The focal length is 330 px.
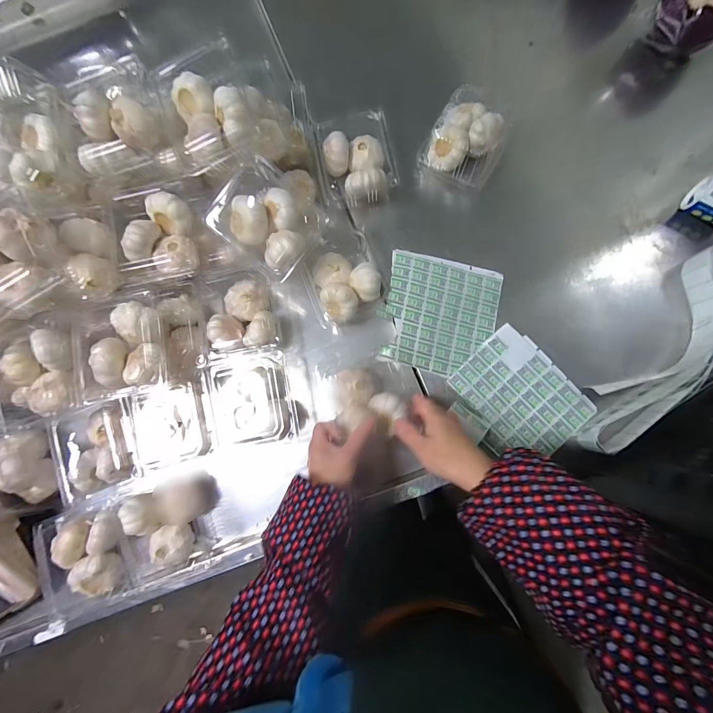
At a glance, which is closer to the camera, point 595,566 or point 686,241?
point 595,566

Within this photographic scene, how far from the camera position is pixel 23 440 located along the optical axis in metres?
0.477

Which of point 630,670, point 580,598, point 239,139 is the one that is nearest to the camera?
point 630,670

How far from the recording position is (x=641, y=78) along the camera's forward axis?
1.859 feet

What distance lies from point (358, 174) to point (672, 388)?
0.517 meters

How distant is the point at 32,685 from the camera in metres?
1.149

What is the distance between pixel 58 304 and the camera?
426mm

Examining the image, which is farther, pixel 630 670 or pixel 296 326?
pixel 296 326

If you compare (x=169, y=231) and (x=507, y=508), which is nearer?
(x=507, y=508)

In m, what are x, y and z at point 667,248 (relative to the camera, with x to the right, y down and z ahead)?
(0.469, -0.163, 0.493)

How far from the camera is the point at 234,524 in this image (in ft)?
1.612

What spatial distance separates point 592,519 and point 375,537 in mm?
404

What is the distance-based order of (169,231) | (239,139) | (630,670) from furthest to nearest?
(169,231) > (239,139) > (630,670)

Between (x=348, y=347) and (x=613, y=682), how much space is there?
410mm

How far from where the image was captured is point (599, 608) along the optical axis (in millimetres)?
233

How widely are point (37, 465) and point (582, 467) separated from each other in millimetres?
751

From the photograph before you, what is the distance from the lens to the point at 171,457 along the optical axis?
479 millimetres

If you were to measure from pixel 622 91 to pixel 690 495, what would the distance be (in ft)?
2.257

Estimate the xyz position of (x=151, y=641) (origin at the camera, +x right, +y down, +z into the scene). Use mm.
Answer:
(-775, 1075, 1242)

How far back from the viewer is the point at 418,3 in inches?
46.47

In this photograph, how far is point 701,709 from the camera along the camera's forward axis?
18.1cm

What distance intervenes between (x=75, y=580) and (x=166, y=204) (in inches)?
20.25

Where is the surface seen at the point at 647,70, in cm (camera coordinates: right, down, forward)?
(50.0, -49.0, 55.9)
